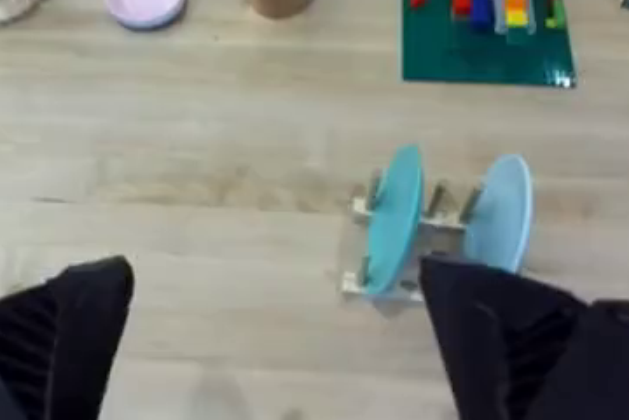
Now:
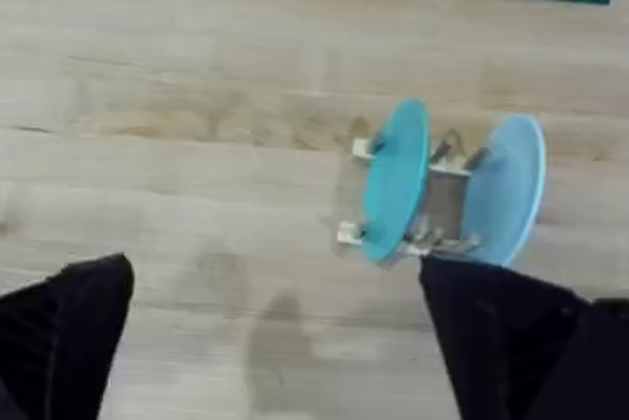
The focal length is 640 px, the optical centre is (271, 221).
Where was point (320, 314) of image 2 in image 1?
[325, 363]
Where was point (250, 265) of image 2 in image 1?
[258, 318]
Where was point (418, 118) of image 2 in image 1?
[413, 158]
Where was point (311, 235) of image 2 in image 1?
[317, 288]
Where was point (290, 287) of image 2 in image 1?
[296, 338]
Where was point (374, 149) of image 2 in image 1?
[372, 206]
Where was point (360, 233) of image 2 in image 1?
[363, 281]
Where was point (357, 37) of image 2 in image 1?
[352, 118]
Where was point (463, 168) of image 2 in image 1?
[459, 222]
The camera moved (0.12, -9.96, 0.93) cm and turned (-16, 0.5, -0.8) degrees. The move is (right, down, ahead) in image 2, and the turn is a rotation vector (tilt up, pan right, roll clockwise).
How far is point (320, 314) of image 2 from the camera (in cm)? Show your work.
Same point in image 1: (325, 363)
Lens distortion: small
With the camera's turn undone = (325, 363) rotated by (16, -0.5, 0.8) degrees = (318, 183)
Disparity in y = 183 − 314 = -131 px
Pixels from centre = 183 − 221 = -38 px
Depth = (focal length × move down − pixels from centre × move ahead) / disparity = (640 × (-9.96) − (-38) × 0.93) / (-131) = (-6374.4 − (-35.34)) / (-131) = -6339.06 / (-131) = 48.4 cm
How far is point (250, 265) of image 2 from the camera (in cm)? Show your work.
Same point in image 1: (258, 318)
Lens distortion: small
With the camera's turn undone = (258, 318) rotated by (16, -0.5, 0.8) degrees = (252, 138)
Disparity in y = 138 − 265 = -127 px
Pixels from centre = 138 − 221 = -83 px
Depth = (focal length × move down − pixels from centre × move ahead) / disparity = (640 × (-9.96) − (-83) × 0.93) / (-127) = (-6374.4 − (-77.19)) / (-127) = -6297.21 / (-127) = 49.6 cm
